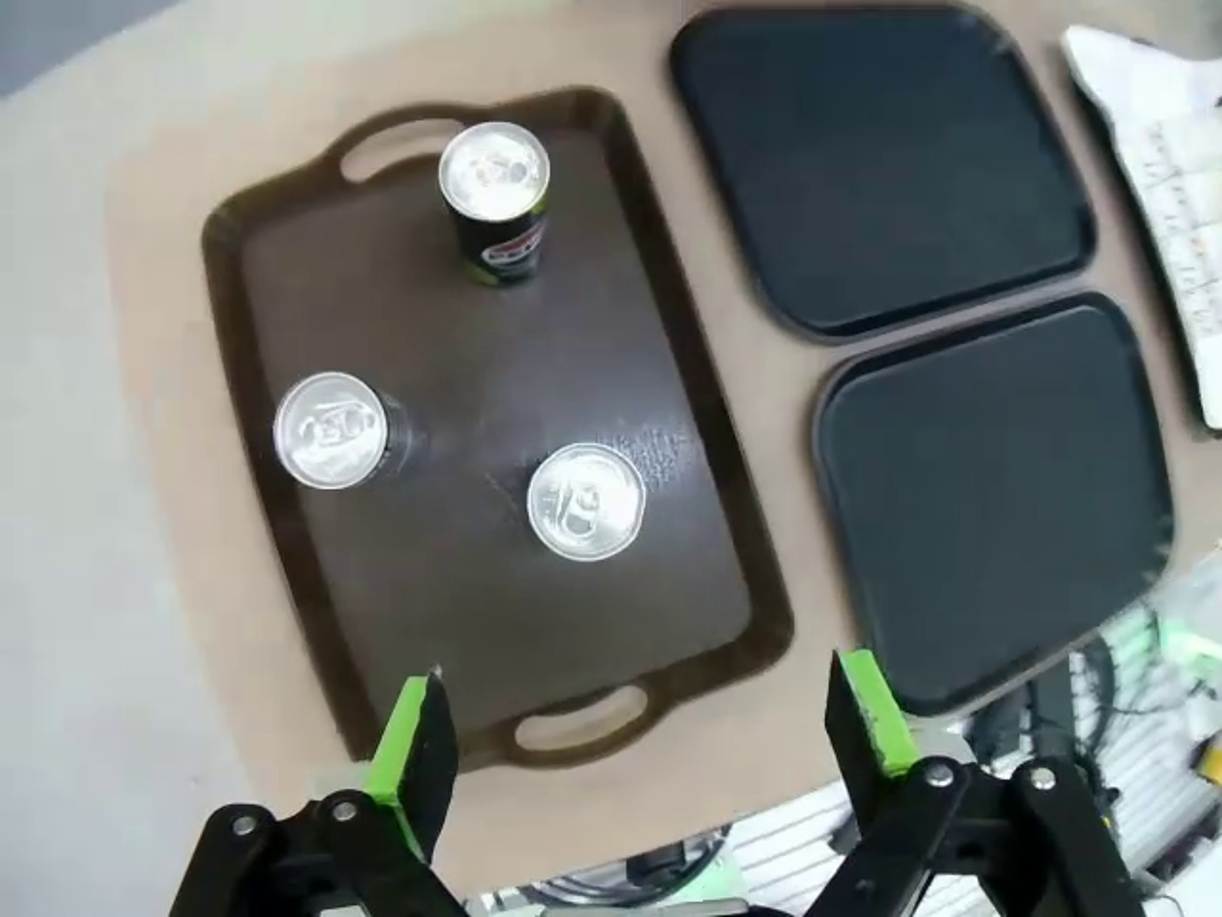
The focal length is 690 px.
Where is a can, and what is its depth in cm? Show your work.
Location: (583, 501)
Edges: (527, 503), (646, 503)
Span in the image = 646 − 527 = 119 px
True span ≈ 5.2 cm
Distance from the camera = focal length × true span ÷ span in the image = 690 × 5.2 ÷ 119 = 30.2 cm
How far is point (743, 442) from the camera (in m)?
0.437
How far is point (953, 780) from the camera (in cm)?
9.7
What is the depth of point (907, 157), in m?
0.452
